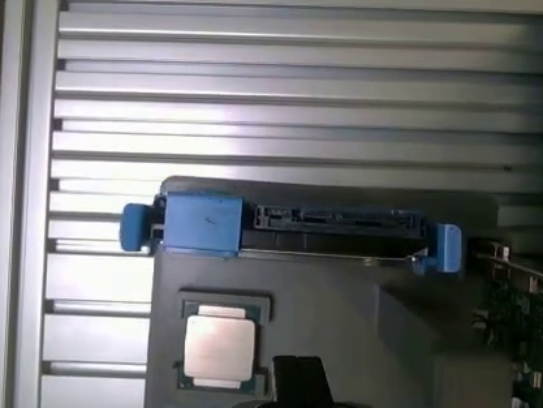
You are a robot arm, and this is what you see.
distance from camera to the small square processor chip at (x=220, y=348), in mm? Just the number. 315
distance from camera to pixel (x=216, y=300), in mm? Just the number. 320
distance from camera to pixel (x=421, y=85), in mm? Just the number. 334
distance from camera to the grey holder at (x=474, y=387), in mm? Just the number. 191
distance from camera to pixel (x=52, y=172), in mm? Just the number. 333
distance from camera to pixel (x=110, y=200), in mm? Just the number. 333
